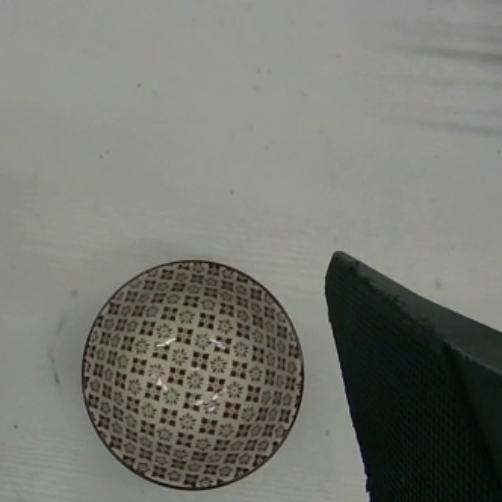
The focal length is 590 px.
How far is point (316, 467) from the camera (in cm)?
36.3
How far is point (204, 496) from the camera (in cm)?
35.9
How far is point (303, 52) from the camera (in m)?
0.43
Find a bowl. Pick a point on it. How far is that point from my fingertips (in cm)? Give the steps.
Where the fingertips would meet: pixel (140, 299), depth ≈ 14.8 cm
Bowl: pixel (192, 374), depth ≈ 35.6 cm
Forward = object depth − fingertip depth = 35.6 − 14.8 = 20.8 cm
Right of the fingertips ≈ 2.0 cm
Down from the fingertips ≈ 8.0 cm
Total distance = √(forward² + right² + down²) = √(20.8² + 2.0² + 8.0²) = 22.4 cm
